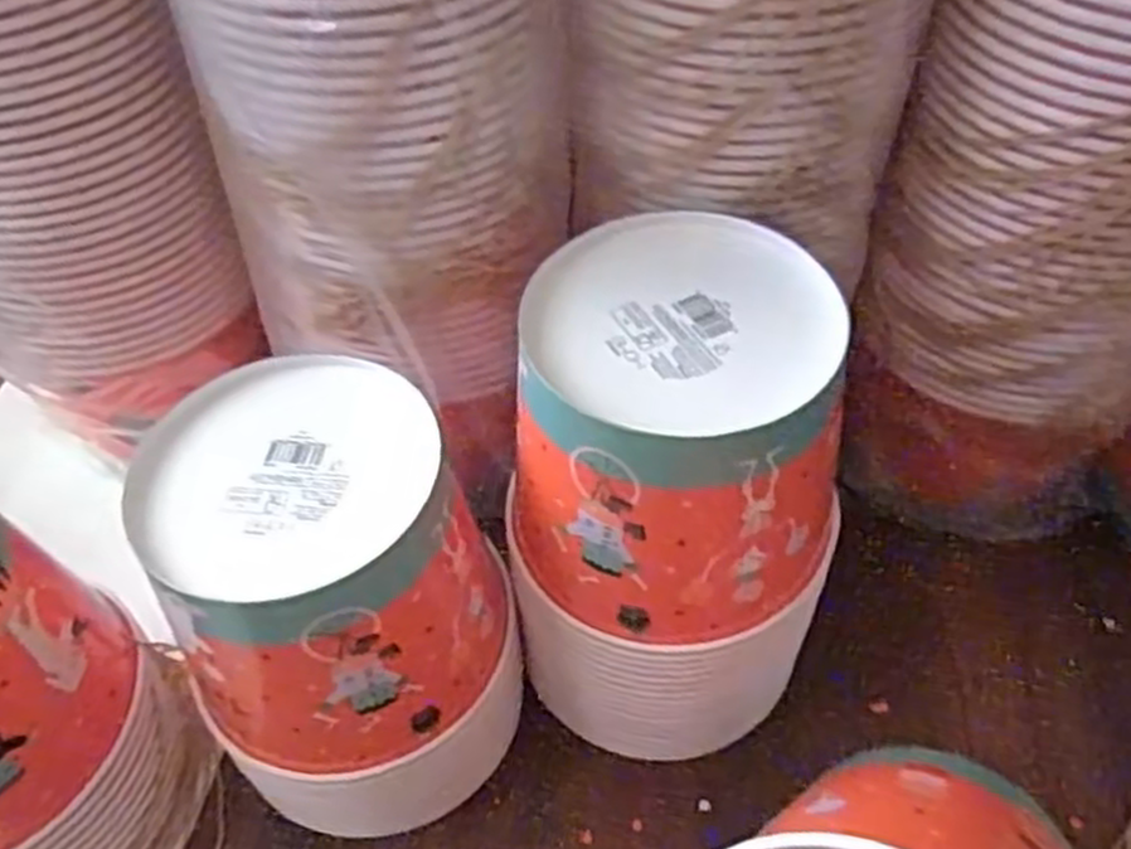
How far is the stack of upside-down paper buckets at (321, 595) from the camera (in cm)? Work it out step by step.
Endpoints: (239, 369), (431, 823)
Real size: about 24.1 cm
Apparent size = sqrt((431 - 239)^2 + (823 - 369)^2) = 493 px
Focal length: about 940 px
Distance = focal length * real size / apparent size = 940 * 24.1 / 493 = 46.0 cm
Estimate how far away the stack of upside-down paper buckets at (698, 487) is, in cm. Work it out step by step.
Endpoints: (685, 210), (664, 762)
Real size: about 27.3 cm
Apparent size = sqrt((685 - 664)^2 + (762 - 210)^2) = 552 px
Distance = focal length * real size / apparent size = 940 * 27.3 / 552 = 46.5 cm
